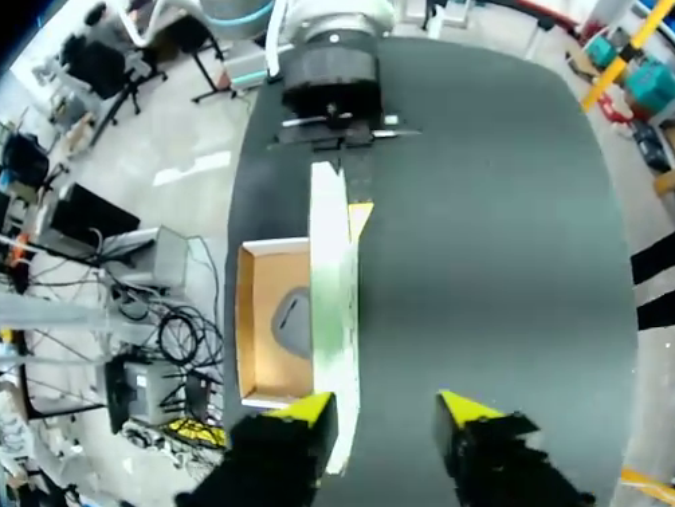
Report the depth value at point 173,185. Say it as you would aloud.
One hundred forty-one centimetres
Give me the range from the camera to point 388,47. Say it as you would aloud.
Forty-nine centimetres
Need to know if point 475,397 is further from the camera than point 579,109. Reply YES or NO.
NO
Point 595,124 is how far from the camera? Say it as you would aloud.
One hundred twenty centimetres
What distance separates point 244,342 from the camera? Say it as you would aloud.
Thirty-three centimetres
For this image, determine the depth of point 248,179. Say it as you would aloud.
Forty-three centimetres
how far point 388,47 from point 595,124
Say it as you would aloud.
One hundred eighty-nine centimetres
